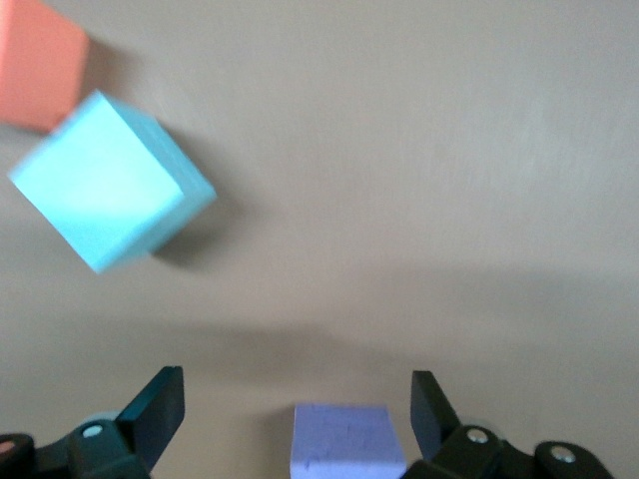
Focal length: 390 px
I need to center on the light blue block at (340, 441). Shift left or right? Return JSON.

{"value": "right"}

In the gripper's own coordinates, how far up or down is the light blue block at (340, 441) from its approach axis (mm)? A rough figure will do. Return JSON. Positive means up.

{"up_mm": -57}

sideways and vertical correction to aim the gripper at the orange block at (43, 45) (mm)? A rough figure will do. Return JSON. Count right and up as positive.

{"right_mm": -135, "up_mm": 162}

